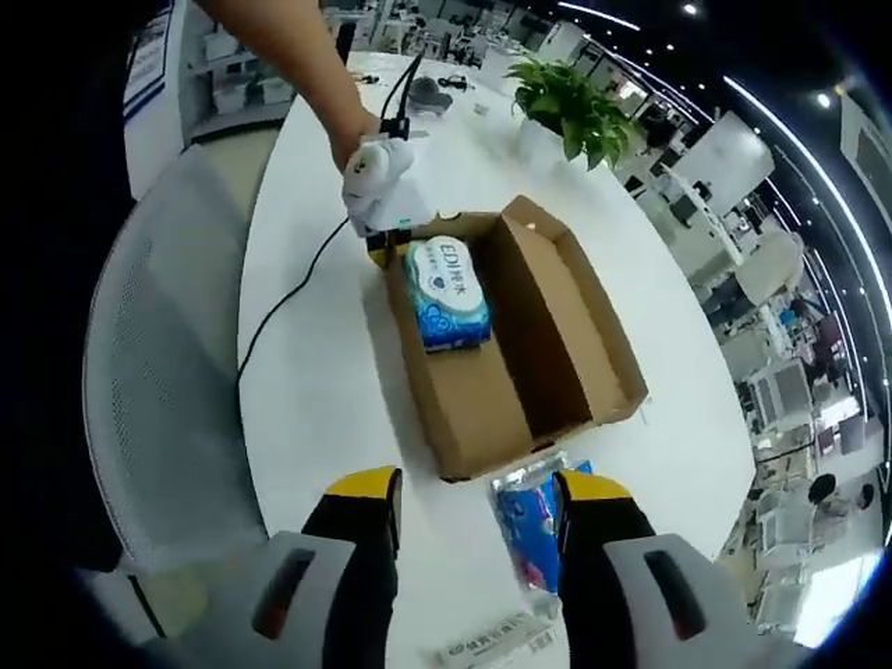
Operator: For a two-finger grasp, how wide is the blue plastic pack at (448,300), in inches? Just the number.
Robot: 3.1
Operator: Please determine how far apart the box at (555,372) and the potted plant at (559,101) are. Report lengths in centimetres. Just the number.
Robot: 61.0
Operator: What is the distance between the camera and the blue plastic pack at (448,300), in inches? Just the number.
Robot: 12.3
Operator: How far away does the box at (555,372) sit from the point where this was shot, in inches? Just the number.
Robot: 12.7
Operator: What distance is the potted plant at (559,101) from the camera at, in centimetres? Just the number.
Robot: 47.9
